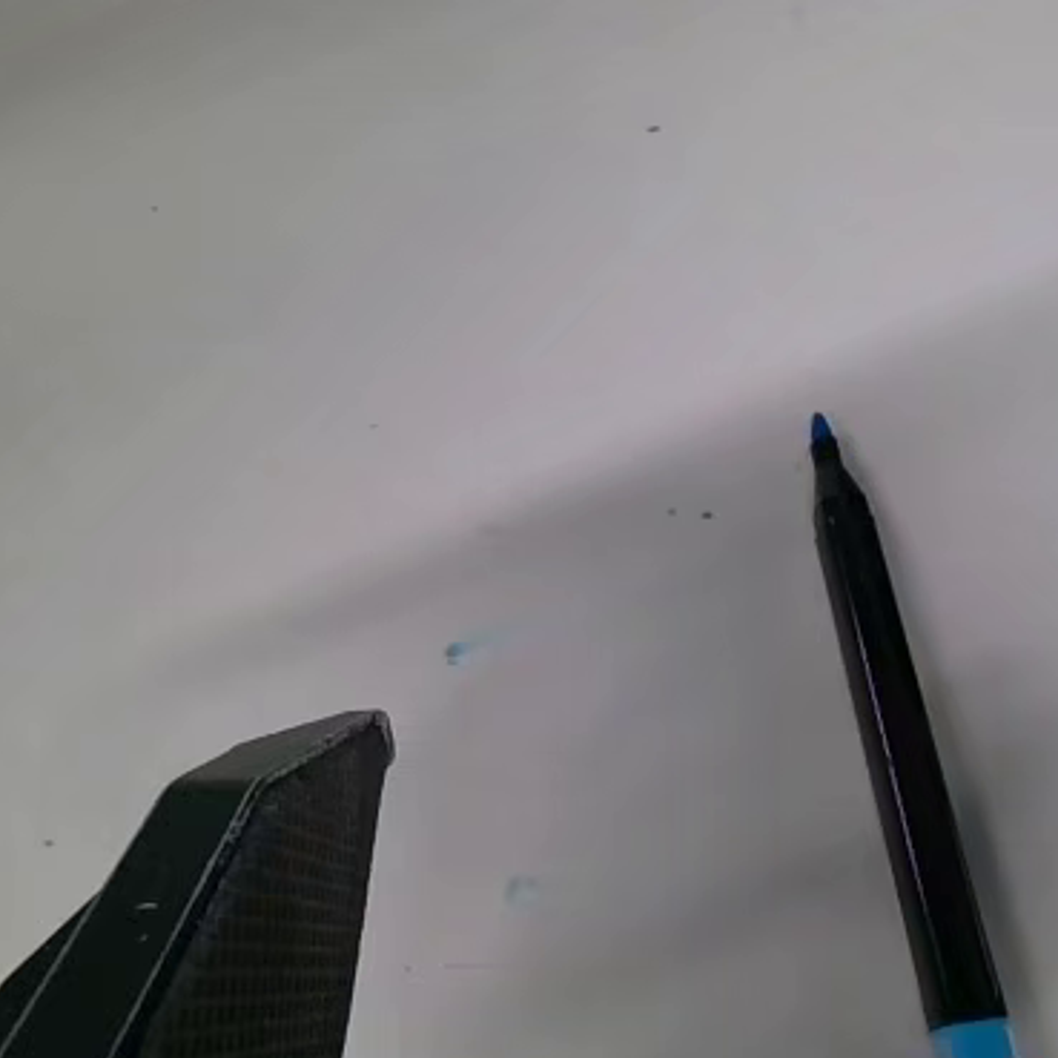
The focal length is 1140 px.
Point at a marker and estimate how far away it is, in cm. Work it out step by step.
Location: (964, 1004)
Opposite edges: (883, 837), (953, 820)
Size in pixels = sqrt((953 - 883)^2 + (837 - 820)^2) = 72 px
Physical size ≈ 1.0 cm
Distance = focal length * physical size / size in pixels = 1140 * 1.0 / 72 = 15.8 cm
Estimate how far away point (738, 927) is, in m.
0.162
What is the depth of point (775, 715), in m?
0.181
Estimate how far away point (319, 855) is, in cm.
8.5
